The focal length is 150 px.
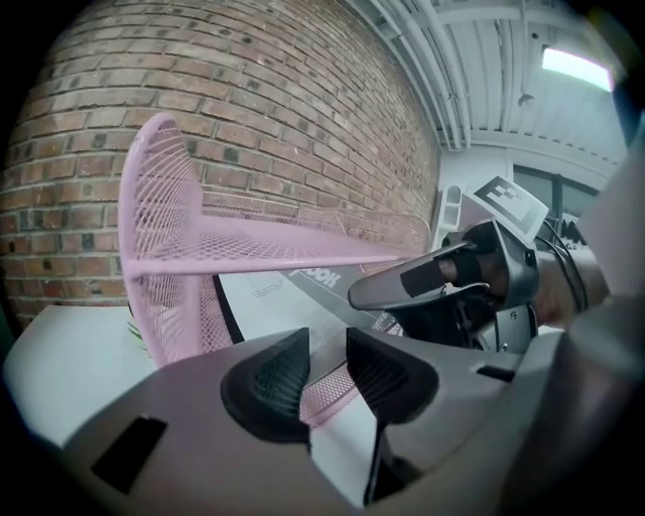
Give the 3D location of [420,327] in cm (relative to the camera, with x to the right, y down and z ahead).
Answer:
(7.6, 5.7, 10.2)

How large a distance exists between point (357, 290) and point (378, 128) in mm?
942

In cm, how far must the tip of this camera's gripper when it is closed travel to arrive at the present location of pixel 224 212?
39.6

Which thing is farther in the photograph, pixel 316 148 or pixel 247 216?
pixel 316 148

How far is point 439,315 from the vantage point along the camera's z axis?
0.310ft

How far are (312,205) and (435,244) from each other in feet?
6.929

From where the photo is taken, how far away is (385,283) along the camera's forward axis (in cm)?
10.7

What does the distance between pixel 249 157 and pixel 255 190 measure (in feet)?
0.309

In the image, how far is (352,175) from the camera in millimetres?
627

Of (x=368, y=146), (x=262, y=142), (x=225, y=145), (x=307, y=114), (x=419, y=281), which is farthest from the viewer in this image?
(x=368, y=146)

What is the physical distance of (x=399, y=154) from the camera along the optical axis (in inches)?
34.58

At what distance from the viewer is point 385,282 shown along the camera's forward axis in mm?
107

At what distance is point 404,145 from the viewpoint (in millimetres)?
902

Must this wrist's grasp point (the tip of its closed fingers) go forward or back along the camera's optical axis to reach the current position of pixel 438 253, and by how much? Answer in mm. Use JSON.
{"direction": "back", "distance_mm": 19}

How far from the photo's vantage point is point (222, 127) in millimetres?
271

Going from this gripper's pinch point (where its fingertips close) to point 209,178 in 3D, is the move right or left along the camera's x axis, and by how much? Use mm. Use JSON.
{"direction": "left", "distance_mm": 293}

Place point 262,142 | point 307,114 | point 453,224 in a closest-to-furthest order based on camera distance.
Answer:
point 262,142 < point 307,114 < point 453,224

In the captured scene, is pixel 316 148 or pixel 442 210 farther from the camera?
pixel 442 210

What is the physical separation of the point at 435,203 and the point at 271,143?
246.7cm

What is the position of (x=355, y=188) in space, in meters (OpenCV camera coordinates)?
(0.140, -0.306, 0.662)

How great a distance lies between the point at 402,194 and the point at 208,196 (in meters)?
1.181

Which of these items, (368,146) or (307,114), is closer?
(307,114)

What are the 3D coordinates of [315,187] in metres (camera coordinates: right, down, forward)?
(-0.032, -0.243, 0.521)

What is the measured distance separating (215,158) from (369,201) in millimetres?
693

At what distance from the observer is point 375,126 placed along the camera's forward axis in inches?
25.24

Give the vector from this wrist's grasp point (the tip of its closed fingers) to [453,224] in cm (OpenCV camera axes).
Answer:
(168.3, -46.2, 153.0)

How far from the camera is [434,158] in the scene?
1.576 m
